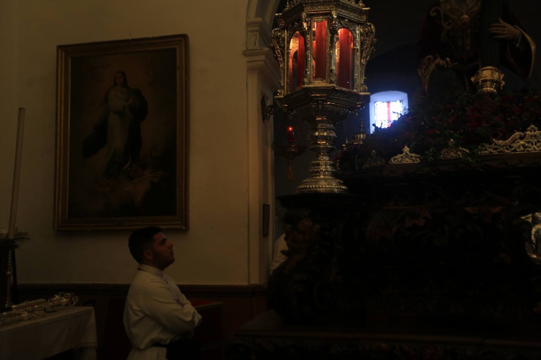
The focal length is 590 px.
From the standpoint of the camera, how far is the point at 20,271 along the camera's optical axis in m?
6.24

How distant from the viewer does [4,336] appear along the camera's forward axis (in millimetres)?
3686

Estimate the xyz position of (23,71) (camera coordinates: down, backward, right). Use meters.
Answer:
(-1.19, -6.47, -2.72)

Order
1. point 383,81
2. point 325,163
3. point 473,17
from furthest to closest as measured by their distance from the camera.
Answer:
point 383,81, point 473,17, point 325,163

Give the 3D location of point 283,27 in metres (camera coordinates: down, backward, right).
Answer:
(-0.95, -3.65, 0.08)

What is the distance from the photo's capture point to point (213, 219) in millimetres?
5840

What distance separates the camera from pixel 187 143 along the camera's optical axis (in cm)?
591

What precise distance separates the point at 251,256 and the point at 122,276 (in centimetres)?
138

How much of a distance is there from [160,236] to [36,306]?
3.95 feet

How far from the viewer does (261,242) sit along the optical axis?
581cm

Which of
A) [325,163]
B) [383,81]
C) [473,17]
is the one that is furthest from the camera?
[383,81]

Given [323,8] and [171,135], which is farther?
[171,135]

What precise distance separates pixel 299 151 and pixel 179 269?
6.04ft

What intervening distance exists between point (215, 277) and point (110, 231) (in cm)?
122

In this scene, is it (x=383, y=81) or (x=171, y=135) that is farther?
(x=383, y=81)

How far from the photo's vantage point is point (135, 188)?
5988 mm

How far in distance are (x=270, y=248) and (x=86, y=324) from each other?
222 cm

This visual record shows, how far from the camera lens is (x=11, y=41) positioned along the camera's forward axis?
21.2 feet

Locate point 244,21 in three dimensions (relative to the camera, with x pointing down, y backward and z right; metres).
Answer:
(-1.62, -6.02, -0.27)

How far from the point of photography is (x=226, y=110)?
234 inches

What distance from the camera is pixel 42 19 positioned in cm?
649

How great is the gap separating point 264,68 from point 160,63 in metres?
1.09

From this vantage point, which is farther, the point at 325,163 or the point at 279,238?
the point at 279,238
